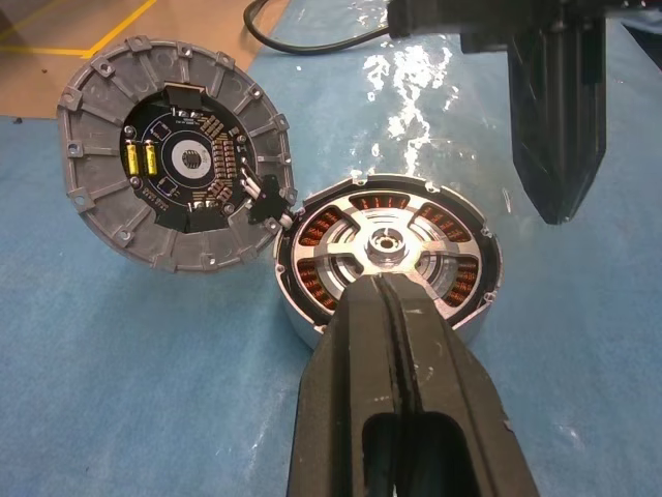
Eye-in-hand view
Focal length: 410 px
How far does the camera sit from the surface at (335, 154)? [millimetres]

269

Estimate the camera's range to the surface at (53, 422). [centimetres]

15.7

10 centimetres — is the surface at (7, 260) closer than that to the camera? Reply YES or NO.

NO

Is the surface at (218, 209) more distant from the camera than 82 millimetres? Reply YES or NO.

YES

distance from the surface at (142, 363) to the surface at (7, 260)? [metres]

0.110

